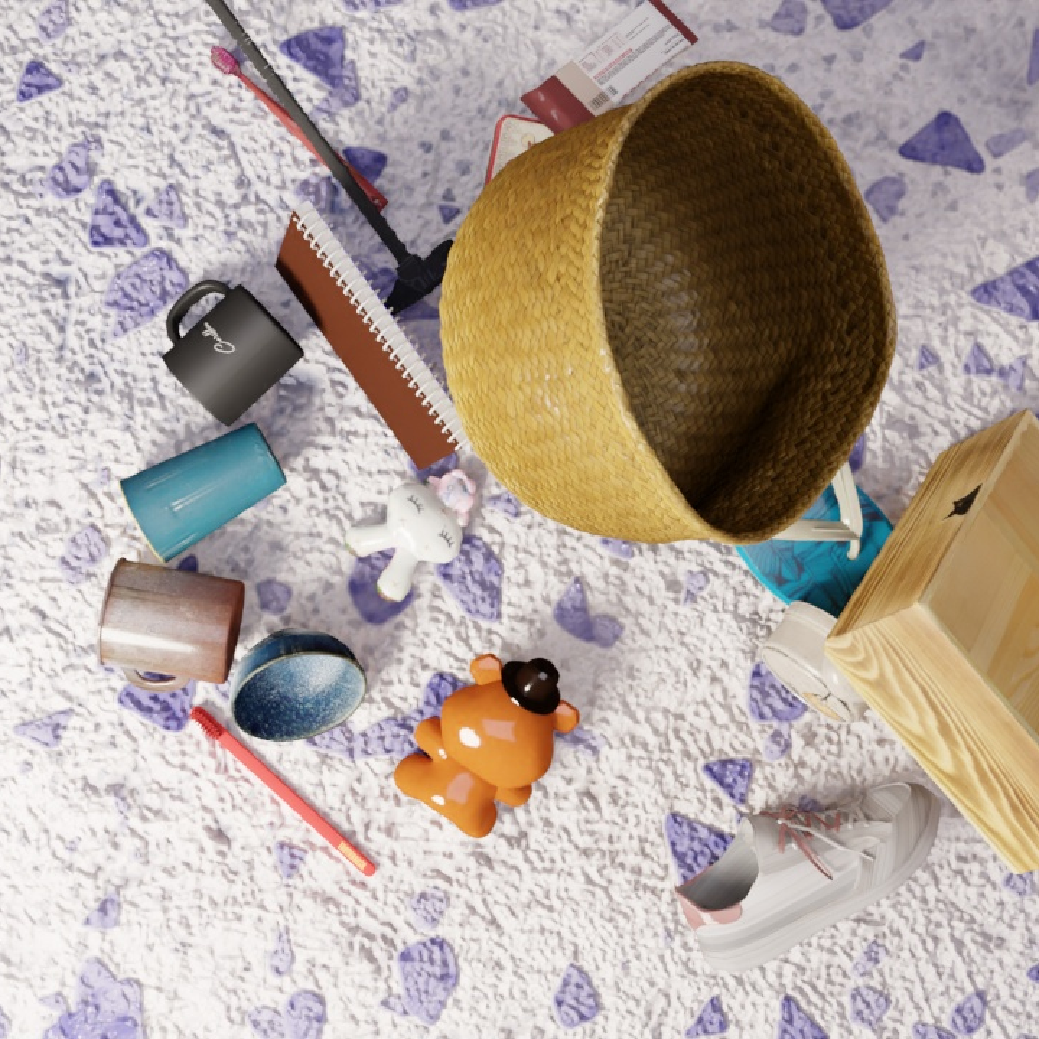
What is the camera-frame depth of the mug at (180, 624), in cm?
109.5
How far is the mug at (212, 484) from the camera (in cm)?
108.8
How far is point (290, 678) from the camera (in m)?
1.066
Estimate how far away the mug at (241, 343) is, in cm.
108.0
